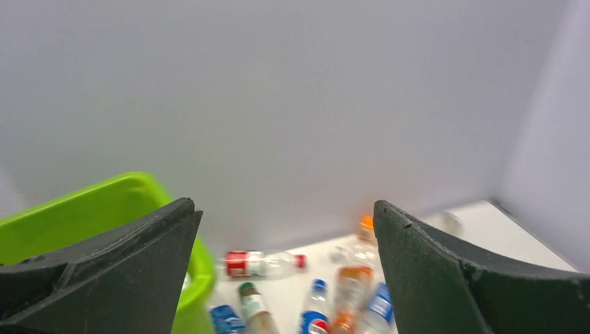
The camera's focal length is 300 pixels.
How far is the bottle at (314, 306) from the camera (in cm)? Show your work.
Real size: about 5.0 cm
Edge pixels: (303, 306), (326, 306)
Size in pixels = 326 - 303 = 23 px
Depth = focal length * real size / size in pixels = 300 * 5.0 / 23 = 65.2 cm
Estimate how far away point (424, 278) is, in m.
0.089
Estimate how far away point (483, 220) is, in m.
0.855
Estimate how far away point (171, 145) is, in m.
0.598
